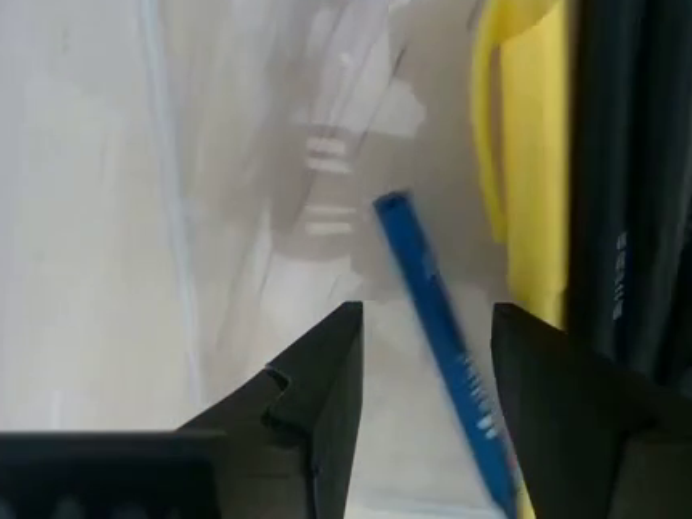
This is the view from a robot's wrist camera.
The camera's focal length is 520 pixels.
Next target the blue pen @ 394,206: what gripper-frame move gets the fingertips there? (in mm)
8 mm to the left, 21 mm up, 13 mm forward
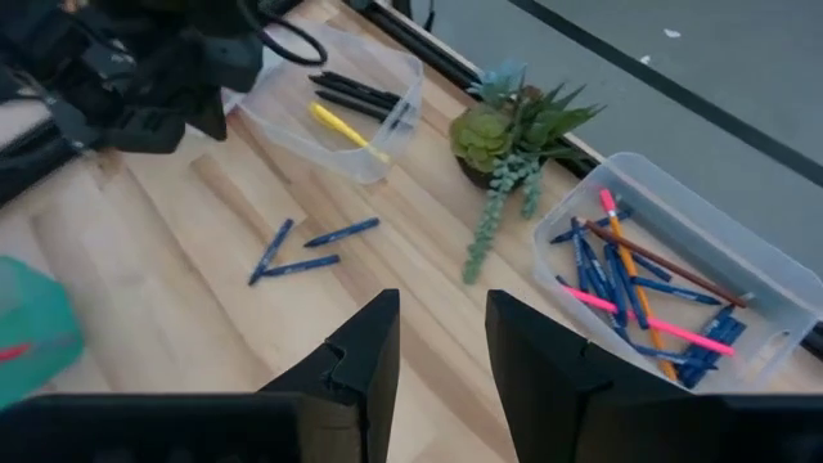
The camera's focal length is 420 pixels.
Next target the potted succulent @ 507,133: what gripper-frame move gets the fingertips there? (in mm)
88 mm to the right, 3 mm up, 329 mm forward
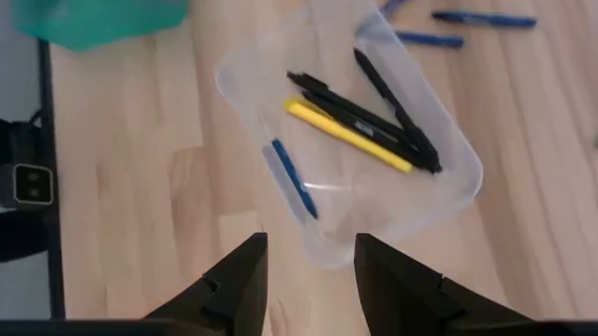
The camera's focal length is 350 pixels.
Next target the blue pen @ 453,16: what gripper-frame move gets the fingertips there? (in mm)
150 mm to the right, 91 mm up, 264 mm forward
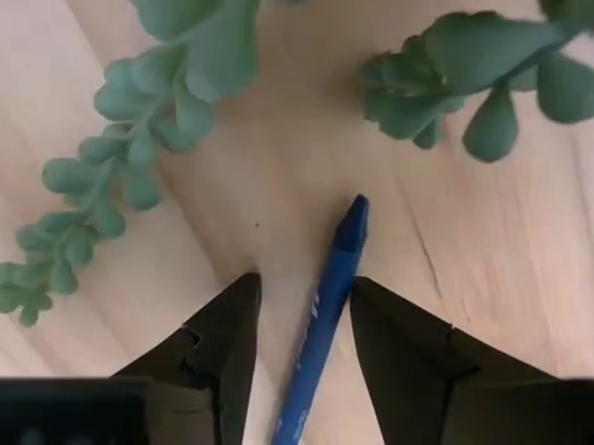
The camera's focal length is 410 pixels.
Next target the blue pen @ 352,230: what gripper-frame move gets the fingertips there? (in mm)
8 mm to the right, 22 mm up, 10 mm back
